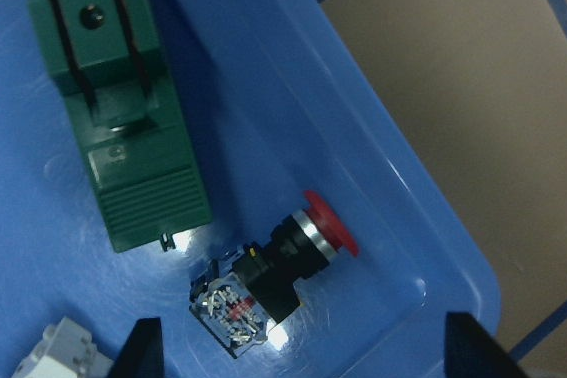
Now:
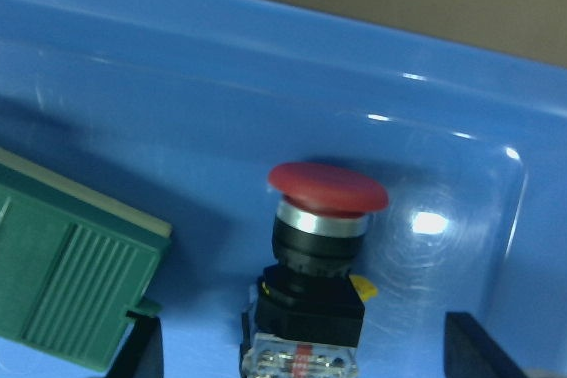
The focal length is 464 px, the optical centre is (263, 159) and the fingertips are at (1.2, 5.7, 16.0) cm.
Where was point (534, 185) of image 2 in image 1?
[422, 314]
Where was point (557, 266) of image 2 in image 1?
[403, 369]
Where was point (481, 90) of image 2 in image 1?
[441, 235]
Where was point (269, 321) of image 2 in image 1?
[244, 270]
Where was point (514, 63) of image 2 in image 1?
[461, 229]
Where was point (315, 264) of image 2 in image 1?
[294, 258]
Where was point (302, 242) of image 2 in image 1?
[300, 240]
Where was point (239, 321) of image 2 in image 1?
[208, 262]
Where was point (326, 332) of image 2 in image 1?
[269, 302]
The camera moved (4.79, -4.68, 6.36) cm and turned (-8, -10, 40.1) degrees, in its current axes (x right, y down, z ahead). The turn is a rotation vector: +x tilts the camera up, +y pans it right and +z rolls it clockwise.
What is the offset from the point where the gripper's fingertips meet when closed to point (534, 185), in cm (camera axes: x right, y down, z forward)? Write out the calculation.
Match in image 1: (422, 314)
Lens distortion: small
Without the rotation = (422, 314) rotated by (8, 10, -40.1) degrees = (556, 85)
Disparity in y = 85 - 185 = -100 px
Pixels from centre = 85 - 159 = -74 px
Depth = (focal length × move down - pixels from centre × move ahead) / disparity = (464 × (-4.68) - (-74) × 6.36) / (-100) = (-2171.52 - (-470.64)) / (-100) = -1700.88 / (-100) = 17.0 cm
Right of the camera = (x - centre x) × depth / focal length = (534 - 263) × 17.0 / 464 = 9.9 cm
Down from the camera = (y - centre y) × depth / focal length = (185 - 159) × 17.0 / 464 = 1.0 cm
From the fingertips = (right, down, depth) - fingertips = (9.9, 1.0, 17.0) - (1.2, 5.7, 16.0) = (8.7, -4.7, 1.0) cm
Would closing now pinch that exact spot? no
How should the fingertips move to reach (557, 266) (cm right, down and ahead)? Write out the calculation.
Match in image 1: (403, 369)
Lens distortion: small
Without the rotation = (403, 369) rotated by (8, 10, -40.1) degrees = (574, 143)
Disparity in y = 143 - 266 = -123 px
Pixels from centre = 143 - 159 = -16 px
Depth = (focal length × move down - pixels from centre × move ahead) / disparity = (464 × (-4.68) - (-16) × 6.36) / (-123) = (-2171.52 - (-101.76)) / (-123) = -2069.76 / (-123) = 16.8 cm
Right of the camera = (x - centre x) × depth / focal length = (557 - 263) × 16.8 / 464 = 10.6 cm
Down from the camera = (y - centre y) × depth / focal length = (266 - 159) × 16.8 / 464 = 3.9 cm
From the fingertips = (right, down, depth) - fingertips = (10.6, 3.9, 16.8) - (1.2, 5.7, 16.0) = (9.4, -1.8, 0.8) cm
Would closing now pinch that exact spot? no
